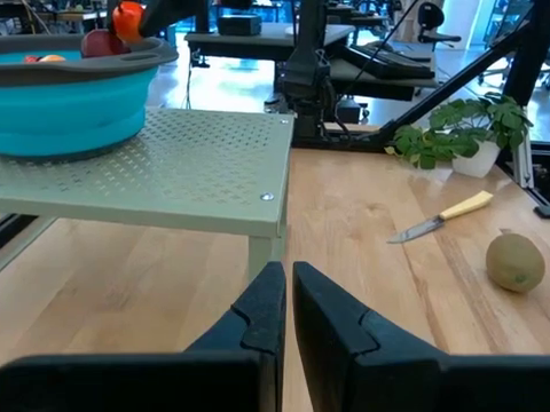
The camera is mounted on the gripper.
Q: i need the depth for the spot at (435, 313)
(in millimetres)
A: 377
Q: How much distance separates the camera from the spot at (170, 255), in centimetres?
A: 43.6
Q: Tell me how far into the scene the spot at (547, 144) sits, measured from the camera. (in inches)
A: 30.3
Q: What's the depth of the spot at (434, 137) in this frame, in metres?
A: 0.648
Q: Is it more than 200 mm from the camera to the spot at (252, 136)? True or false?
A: True.
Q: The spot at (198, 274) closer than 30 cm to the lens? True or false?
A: False.
